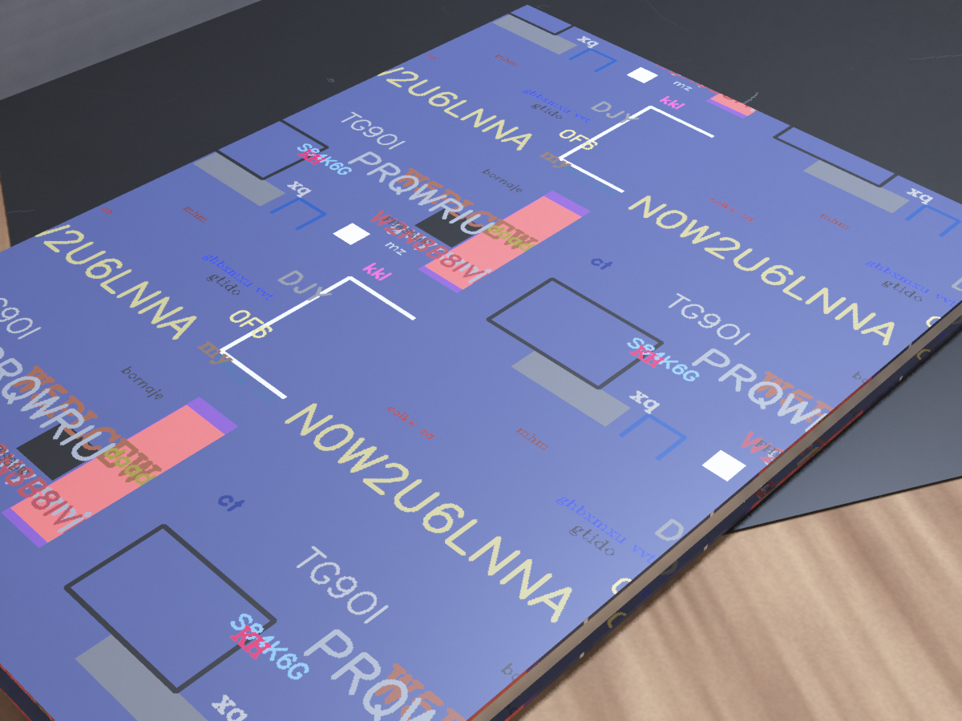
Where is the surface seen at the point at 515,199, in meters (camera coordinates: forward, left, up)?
(0.297, -0.007, 0.033)

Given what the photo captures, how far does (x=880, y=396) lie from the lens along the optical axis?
26.7 cm

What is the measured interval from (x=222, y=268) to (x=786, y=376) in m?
0.107

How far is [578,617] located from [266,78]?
0.183 meters

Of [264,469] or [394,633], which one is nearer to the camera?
[394,633]

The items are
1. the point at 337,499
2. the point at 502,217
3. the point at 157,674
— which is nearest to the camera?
the point at 157,674

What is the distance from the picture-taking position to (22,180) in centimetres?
31.4

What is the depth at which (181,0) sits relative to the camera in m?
0.362

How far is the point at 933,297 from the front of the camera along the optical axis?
276 millimetres

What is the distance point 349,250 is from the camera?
28.3 centimetres

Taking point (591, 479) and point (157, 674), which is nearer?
point (157, 674)

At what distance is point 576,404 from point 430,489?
0.106 ft

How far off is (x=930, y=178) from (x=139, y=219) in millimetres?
172

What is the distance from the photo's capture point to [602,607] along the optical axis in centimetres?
21.7

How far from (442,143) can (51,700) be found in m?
0.154

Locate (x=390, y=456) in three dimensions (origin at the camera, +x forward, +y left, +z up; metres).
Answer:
(0.240, 0.015, -0.016)

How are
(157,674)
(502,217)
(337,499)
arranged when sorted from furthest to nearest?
(502,217), (337,499), (157,674)

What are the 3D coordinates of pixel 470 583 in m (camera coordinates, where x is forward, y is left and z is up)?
(0.219, 0.002, -0.034)

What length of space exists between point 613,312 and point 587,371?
1.8 cm

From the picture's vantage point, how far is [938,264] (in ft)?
0.933

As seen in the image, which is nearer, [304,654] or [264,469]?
[304,654]

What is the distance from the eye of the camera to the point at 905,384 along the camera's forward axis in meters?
0.271

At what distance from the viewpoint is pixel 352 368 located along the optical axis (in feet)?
0.840
